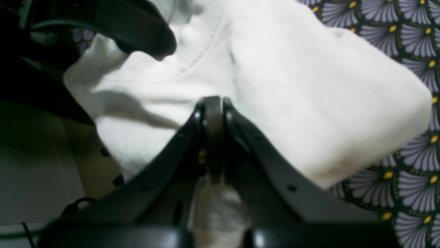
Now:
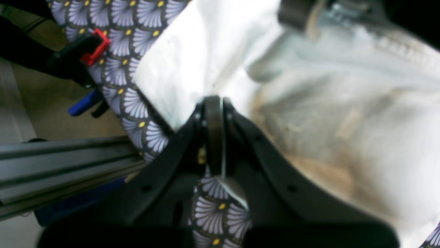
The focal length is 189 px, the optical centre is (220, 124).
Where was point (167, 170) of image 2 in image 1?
on the gripper
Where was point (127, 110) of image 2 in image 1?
hidden
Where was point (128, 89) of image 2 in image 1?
hidden
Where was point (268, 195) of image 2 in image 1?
on the gripper
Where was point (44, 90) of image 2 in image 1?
[90, 140]
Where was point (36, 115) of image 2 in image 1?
[82, 162]
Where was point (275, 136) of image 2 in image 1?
hidden
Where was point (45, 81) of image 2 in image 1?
[92, 132]
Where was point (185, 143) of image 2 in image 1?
on the gripper
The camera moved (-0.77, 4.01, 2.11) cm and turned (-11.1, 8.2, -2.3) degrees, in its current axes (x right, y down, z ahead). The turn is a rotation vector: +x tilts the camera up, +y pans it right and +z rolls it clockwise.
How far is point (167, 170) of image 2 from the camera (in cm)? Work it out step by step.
Match in image 1: it moves with the camera, so can't triangulate
Depth by eye ≈ 6.6 cm
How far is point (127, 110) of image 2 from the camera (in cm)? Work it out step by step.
Match in image 1: hidden, so can't triangulate
Depth by eye ≈ 17.0 cm
